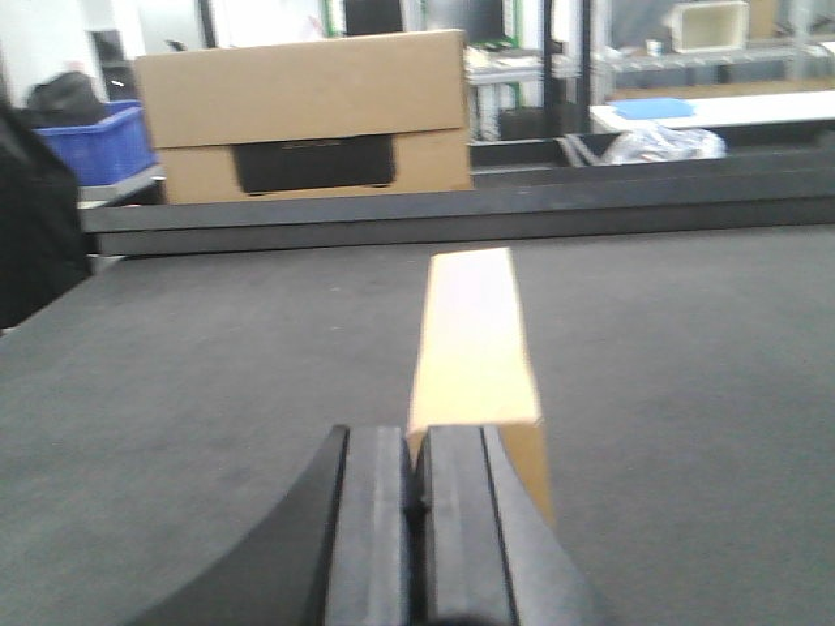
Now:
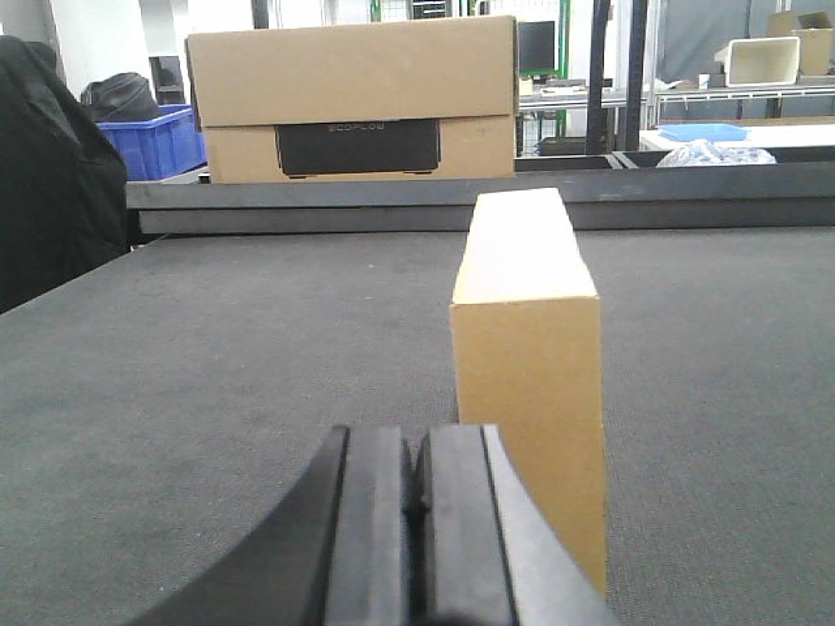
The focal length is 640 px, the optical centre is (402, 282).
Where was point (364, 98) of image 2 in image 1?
[319, 115]
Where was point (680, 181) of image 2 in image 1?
[628, 189]
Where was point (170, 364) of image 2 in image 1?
[144, 415]
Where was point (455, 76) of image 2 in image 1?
[409, 91]
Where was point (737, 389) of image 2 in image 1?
[681, 419]
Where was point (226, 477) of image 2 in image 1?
[210, 545]
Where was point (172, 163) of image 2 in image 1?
[124, 163]
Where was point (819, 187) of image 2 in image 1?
[759, 189]
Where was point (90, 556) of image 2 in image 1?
out of view
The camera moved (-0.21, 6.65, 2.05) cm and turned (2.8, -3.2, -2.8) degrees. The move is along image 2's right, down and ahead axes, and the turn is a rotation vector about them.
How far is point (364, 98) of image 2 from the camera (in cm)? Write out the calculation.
In image 1: (319, 115)
Lens distortion: small
Without the rotation = (319, 115) rotated by (-2.8, 3.2, 2.8) degrees = (363, 146)
Shift in y = 146 − 98 = 48 px
Pixels from centre = 146 − 282 = -136 px
Depth = (focal length × move down − pixels from centre × move ahead) ÷ shift = (640 × 6.65 − (-136) × 2.05) ÷ 48 = (4256 − (-278.8)) ÷ 48 = 4534.8 ÷ 48 = 94.5 cm
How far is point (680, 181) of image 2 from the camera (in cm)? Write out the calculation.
In image 1: (628, 189)
Lens distortion: small
Without the rotation = (628, 189) rotated by (-2.8, 3.2, 2.8) degrees = (671, 231)
Shift in y = 231 − 181 = 50 px
Pixels from centre = 231 − 282 = -51 px
Depth = (focal length × move down − pixels from centre × move ahead) ÷ shift = (640 × 6.65 − (-51) × 2.05) ÷ 50 = (4256 − (-104.55)) ÷ 50 = 4360.55 ÷ 50 = 87.2 cm
